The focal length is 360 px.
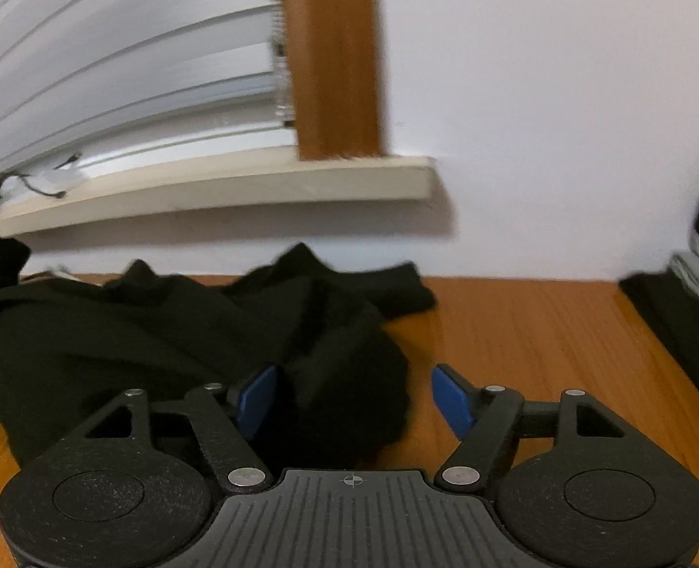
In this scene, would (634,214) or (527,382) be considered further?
(634,214)

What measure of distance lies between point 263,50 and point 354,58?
0.145 meters

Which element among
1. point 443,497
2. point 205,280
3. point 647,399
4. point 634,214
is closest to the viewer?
point 443,497

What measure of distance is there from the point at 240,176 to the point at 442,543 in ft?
0.932

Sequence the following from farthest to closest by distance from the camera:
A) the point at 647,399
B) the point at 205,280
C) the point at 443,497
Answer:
1. the point at 205,280
2. the point at 647,399
3. the point at 443,497

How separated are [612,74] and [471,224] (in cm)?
19.7

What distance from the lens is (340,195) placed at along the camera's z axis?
0.271 m

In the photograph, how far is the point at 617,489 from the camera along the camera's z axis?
0.042 metres

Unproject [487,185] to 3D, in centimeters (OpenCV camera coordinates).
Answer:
(11.6, -8.3, 28.4)

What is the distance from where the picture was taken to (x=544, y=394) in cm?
20.8

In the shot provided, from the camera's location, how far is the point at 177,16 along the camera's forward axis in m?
0.299

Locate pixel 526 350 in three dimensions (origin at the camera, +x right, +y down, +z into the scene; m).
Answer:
(0.133, 0.050, 0.246)

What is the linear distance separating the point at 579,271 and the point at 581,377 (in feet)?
0.451

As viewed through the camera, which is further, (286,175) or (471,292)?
(471,292)

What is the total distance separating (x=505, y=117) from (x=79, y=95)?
0.534 meters

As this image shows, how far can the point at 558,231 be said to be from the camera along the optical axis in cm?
29.2

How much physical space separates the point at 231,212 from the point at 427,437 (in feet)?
0.870

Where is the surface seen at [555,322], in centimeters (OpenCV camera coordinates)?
(17.3, 3.3, 27.0)

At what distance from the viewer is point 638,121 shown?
225mm

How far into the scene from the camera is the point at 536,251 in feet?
1.003

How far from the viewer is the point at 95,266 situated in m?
0.396

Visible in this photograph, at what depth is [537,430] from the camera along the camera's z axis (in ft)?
0.256
